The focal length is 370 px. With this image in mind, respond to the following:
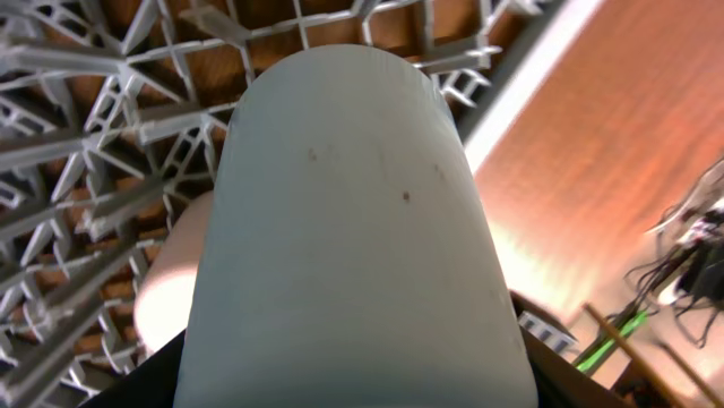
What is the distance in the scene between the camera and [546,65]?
0.733 feet

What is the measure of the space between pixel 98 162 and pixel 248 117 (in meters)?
0.19

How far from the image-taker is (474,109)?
237 mm

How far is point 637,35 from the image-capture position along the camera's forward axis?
0.25 meters

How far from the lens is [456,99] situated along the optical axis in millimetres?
239

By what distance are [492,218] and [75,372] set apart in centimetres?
33.7

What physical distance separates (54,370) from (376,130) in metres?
0.30

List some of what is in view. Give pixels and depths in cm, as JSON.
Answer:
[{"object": "small blue cup", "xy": [352, 228], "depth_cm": 7.2}]

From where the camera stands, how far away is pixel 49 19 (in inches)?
8.07

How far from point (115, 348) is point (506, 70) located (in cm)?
33.7

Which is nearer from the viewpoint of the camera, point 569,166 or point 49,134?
point 49,134

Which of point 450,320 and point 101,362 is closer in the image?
point 450,320

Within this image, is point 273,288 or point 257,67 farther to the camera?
point 257,67

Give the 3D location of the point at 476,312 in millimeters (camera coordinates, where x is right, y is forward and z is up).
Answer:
(23, 71, -21)

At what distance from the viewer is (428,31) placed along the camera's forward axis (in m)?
0.22

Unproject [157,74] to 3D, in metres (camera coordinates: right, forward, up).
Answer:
(-0.123, 0.223, 0.078)

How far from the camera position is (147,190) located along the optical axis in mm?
218

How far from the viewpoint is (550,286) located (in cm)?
30.6
